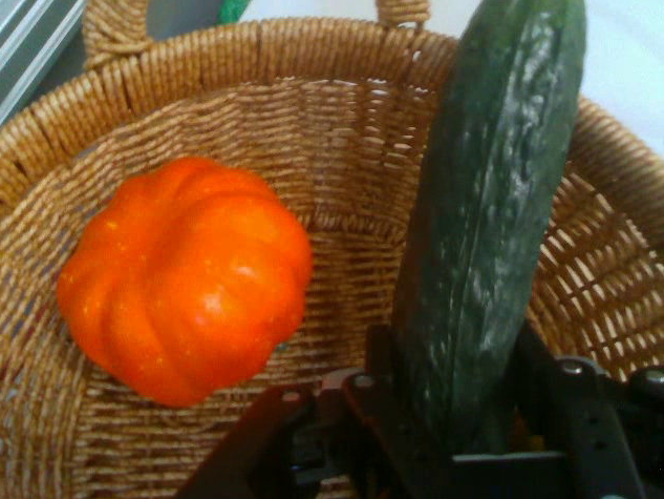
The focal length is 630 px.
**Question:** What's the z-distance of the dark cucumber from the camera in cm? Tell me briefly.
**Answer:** The depth is 14.3cm.

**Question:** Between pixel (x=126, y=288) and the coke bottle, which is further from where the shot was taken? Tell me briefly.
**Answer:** I can't spot any coke bottle.

